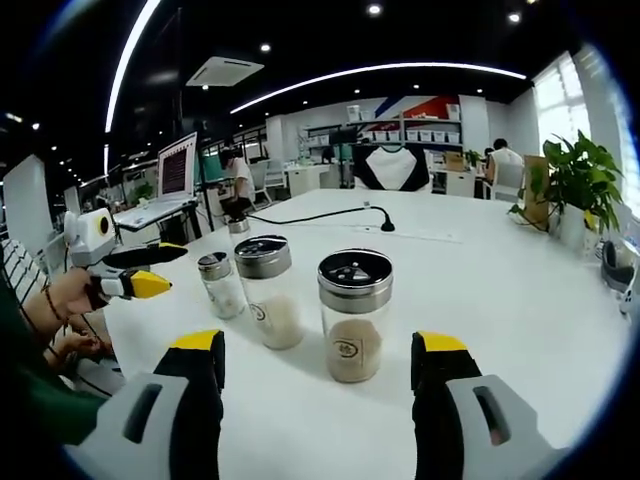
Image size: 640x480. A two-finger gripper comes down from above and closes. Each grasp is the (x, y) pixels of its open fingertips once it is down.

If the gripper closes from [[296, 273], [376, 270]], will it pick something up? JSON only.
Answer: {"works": false, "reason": "slips"}

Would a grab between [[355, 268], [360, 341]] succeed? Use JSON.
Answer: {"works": true}

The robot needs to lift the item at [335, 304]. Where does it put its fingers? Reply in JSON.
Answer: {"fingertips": [[307, 298], [404, 297]]}

